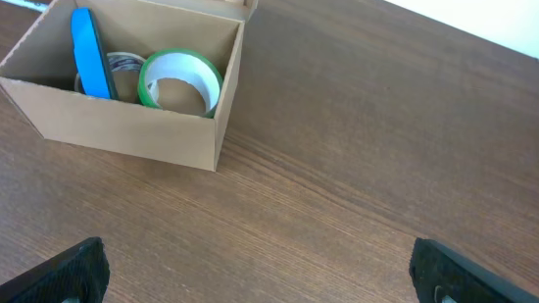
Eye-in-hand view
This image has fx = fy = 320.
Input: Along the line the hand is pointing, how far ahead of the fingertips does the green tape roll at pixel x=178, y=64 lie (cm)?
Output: Approximately 28.8 cm
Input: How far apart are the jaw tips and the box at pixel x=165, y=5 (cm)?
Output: Approximately 31.8 cm
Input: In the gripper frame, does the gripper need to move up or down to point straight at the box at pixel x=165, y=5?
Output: Up
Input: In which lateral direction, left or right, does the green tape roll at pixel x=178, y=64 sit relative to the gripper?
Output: Left
